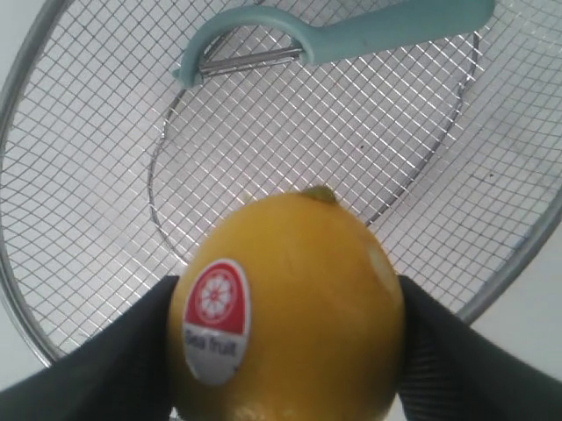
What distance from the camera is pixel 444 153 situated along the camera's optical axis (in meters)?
0.241

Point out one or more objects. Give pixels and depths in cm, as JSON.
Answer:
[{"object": "basket", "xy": [53, 264], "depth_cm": 23.9}, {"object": "yellow lemon", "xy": [290, 307], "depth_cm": 8.3}, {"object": "peeler", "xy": [334, 36], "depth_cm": 21.4}]

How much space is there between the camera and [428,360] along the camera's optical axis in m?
0.087

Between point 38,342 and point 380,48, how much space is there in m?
0.198

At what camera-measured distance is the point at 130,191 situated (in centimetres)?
23.1

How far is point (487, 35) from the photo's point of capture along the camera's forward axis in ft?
0.764

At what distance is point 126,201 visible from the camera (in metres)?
0.231

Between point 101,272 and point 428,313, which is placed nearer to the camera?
point 428,313

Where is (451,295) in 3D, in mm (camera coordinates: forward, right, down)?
(249, 99, 60)

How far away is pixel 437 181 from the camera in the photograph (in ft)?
0.796

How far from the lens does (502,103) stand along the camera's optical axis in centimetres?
23.9

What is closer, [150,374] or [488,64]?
[150,374]

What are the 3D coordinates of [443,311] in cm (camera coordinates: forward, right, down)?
(9.4, 3.5, 2.6)

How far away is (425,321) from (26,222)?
8.74 inches

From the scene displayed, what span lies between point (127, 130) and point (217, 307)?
0.165 meters

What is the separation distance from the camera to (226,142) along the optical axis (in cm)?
23.0

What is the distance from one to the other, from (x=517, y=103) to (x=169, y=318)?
0.733 ft
